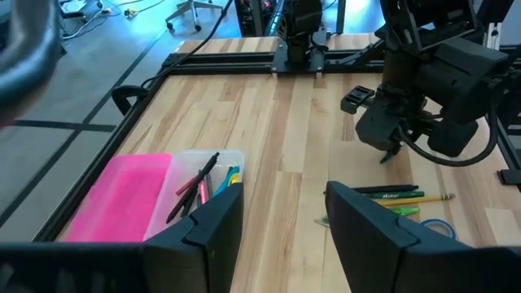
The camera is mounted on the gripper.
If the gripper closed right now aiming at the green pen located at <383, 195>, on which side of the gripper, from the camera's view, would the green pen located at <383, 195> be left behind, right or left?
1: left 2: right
2
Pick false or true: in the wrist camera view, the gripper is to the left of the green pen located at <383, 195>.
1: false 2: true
2
